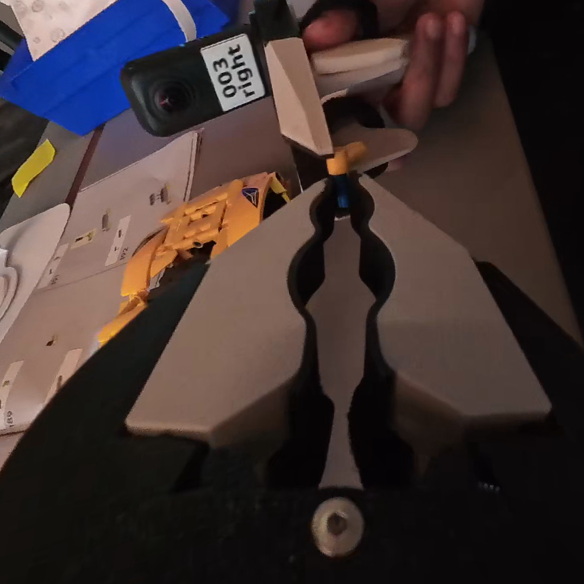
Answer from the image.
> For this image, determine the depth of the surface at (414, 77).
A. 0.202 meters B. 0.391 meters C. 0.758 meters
A
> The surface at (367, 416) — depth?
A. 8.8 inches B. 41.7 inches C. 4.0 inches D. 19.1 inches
A
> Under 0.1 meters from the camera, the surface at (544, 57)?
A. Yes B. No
B
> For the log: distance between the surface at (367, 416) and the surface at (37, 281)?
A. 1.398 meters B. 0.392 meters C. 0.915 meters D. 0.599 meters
B
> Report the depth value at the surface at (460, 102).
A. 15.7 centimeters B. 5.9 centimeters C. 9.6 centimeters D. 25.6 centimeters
D
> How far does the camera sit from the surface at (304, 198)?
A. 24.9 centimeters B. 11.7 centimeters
B
